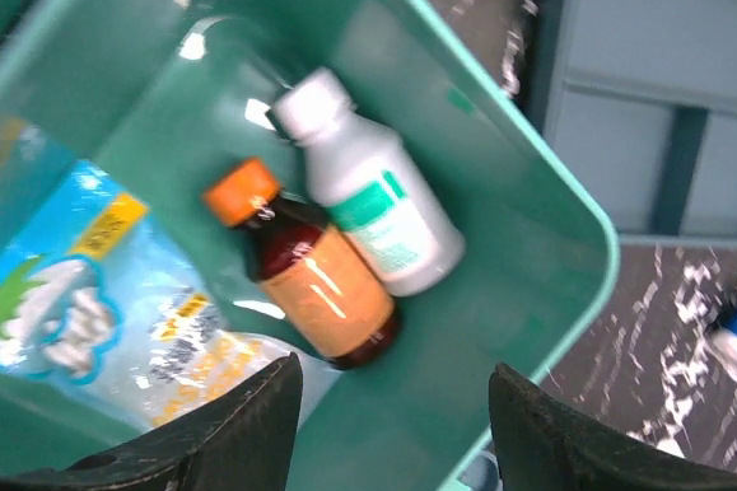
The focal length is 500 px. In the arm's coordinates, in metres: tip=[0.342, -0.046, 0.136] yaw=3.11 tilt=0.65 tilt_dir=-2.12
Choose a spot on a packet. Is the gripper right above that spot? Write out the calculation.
Packet: pixel (111, 318)
Going straight down, the gripper lands at: (336, 302)
Error right in the picture ≈ -0.091 m
Error up in the picture ≈ -0.006 m
Picture right, in the arm's axes = (cos(yaw), sin(yaw)) = (cos(3.11), sin(3.11)) = (-1.000, 0.032)
Picture up, in the arm's axes = (-sin(yaw), cos(yaw)) = (-0.032, -1.000)
Move = error right · picture right + error up · picture up = -0.091 · (-1.000, 0.032) + (-0.006) · (-0.032, -1.000) = (0.091, 0.003) m
Target = tip + move = (0.342, -0.046) + (0.091, 0.003) = (0.433, -0.043) m
Length of the move = √(0.091² + 0.003²) = 0.091 m
Lined up (within 0.02 m)? 0.091 ≥ 0.02, so no
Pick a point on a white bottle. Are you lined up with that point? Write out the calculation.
White bottle: pixel (365, 181)
Going straight down, the gripper lands at: (336, 302)
Error right in the picture ≈ 0.014 m
Error up in the picture ≈ 0.049 m
Picture right, in the arm's axes = (cos(yaw), sin(yaw)) = (cos(3.11), sin(3.11)) = (-1.000, 0.032)
Picture up, in the arm's axes = (-sin(yaw), cos(yaw)) = (-0.032, -1.000)
Move = error right · picture right + error up · picture up = 0.014 · (-1.000, 0.032) + 0.049 · (-0.032, -1.000) = (-0.016, -0.049) m
Target = tip + move = (0.342, -0.046) + (-0.016, -0.049) = (0.326, -0.095) m
Length of the move = √((-0.016)² + (-0.049)²) = 0.052 m
Lined up (within 0.02 m)? 0.052 ≥ 0.02, so no
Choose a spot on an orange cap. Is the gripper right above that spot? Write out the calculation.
Orange cap: pixel (250, 187)
Going straight down, the gripper lands at: (336, 302)
Error right in the picture ≈ -0.031 m
Error up in the picture ≈ 0.047 m
Picture right, in the arm's axes = (cos(yaw), sin(yaw)) = (cos(3.11), sin(3.11)) = (-1.000, 0.032)
Picture up, in the arm's axes = (-sin(yaw), cos(yaw)) = (-0.032, -1.000)
Move = error right · picture right + error up · picture up = -0.031 · (-1.000, 0.032) + 0.047 · (-0.032, -1.000) = (0.029, -0.048) m
Target = tip + move = (0.342, -0.046) + (0.029, -0.048) = (0.371, -0.094) m
Length of the move = √(0.029² + (-0.048)²) = 0.056 m
Lined up (within 0.02 m)? 0.056 ≥ 0.02, so no
